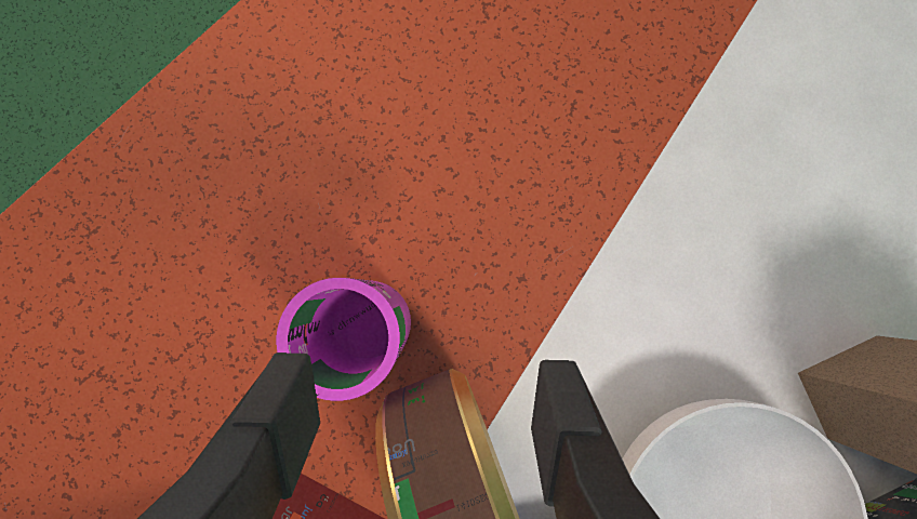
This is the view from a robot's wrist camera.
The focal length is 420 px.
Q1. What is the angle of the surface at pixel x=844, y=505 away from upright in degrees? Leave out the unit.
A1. 10

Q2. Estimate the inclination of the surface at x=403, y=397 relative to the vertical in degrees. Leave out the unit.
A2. 10

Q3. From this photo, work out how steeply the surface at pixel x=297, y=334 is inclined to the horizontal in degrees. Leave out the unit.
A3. 90

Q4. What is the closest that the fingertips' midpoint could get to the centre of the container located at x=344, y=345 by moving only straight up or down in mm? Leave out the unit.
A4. 32

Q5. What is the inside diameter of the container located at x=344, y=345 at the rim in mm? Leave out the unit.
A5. 34

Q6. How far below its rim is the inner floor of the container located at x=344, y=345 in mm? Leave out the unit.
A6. 58

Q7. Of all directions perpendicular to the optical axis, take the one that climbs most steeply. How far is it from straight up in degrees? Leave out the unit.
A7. 86

